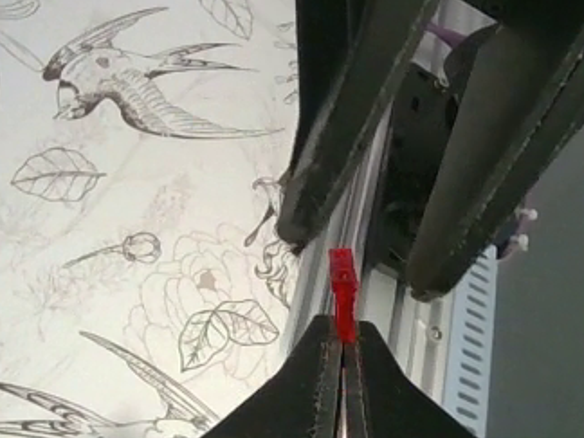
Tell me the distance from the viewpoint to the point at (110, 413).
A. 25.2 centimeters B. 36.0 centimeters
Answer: B
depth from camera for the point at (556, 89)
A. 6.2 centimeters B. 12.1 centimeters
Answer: B
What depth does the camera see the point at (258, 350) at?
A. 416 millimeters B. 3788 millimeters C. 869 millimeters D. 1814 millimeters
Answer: A
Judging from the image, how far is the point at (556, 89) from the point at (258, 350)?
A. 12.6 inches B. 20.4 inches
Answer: A
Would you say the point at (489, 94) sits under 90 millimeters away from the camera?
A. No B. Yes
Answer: A
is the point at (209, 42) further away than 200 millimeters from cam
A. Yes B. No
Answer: A
